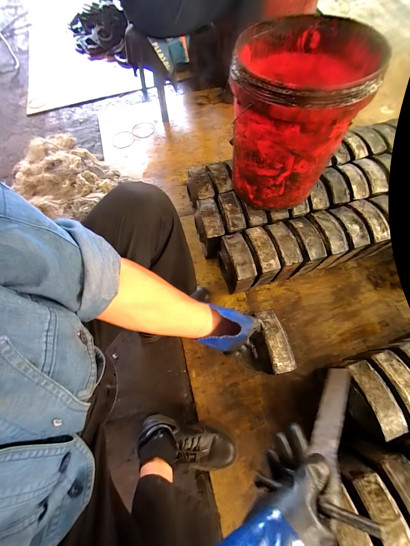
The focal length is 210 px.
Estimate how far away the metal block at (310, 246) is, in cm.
74.2
